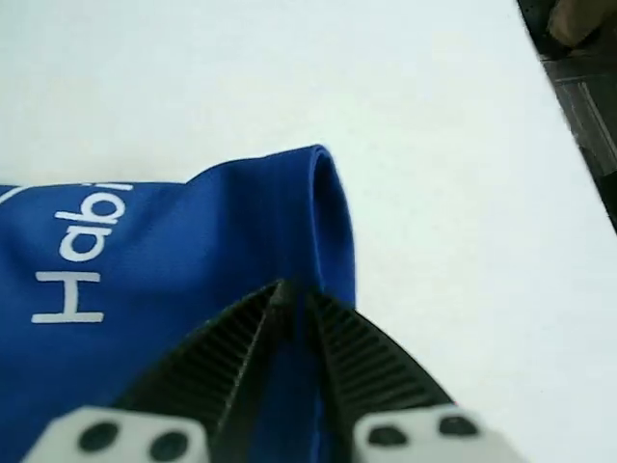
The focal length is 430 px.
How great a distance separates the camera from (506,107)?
288 mm

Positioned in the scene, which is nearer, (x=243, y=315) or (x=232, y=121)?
(x=243, y=315)

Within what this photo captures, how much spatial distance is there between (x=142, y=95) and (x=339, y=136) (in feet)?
0.37

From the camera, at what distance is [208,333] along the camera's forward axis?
0.11 m

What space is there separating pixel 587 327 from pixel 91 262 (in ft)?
0.89

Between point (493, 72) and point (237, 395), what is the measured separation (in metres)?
0.28

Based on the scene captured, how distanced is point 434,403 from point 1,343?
16.5cm

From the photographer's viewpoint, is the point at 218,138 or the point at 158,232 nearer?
the point at 158,232

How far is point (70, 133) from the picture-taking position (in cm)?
22.5

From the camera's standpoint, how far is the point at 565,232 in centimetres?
27.4

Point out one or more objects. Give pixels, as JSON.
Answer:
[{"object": "blue shirt", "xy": [194, 251]}]

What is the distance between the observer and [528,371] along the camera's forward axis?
0.25 meters

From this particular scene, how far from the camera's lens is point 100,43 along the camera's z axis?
0.785 feet

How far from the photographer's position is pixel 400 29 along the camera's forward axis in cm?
28.6

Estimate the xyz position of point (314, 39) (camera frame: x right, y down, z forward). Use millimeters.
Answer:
(-2, -119, 270)

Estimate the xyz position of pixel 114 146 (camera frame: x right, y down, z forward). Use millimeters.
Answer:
(-106, -45, 228)

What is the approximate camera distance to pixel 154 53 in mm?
245

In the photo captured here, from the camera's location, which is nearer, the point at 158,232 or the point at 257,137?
the point at 158,232
